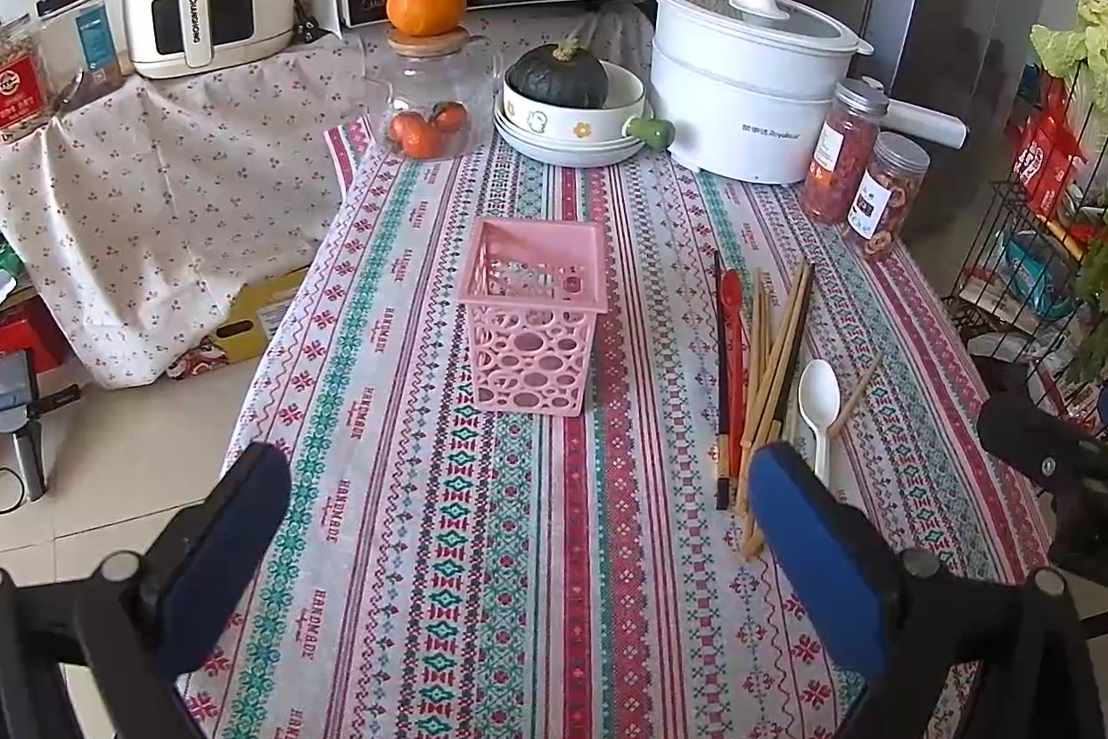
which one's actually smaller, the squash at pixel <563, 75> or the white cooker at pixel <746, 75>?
the squash

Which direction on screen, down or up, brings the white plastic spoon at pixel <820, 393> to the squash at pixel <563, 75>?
up

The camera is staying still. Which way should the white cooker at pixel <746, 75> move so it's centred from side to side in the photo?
left

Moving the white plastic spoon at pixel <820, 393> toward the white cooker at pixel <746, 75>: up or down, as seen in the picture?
up

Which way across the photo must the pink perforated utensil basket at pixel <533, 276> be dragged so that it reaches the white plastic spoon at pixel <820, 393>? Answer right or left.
right

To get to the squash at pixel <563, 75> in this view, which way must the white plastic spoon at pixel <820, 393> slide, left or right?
left

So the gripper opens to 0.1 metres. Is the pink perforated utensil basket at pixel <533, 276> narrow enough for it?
yes

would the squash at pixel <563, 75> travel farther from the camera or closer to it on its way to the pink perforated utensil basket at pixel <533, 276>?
closer

